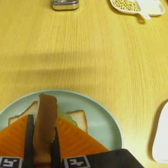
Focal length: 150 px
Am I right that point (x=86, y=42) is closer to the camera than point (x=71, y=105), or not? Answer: no
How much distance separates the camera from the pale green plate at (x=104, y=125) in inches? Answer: approx. 9.1 in
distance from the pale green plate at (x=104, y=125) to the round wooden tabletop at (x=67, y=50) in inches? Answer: approx. 7.1 in
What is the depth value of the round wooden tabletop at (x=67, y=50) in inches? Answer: approx. 11.9 in
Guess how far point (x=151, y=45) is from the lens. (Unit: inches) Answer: approx. 12.1 in
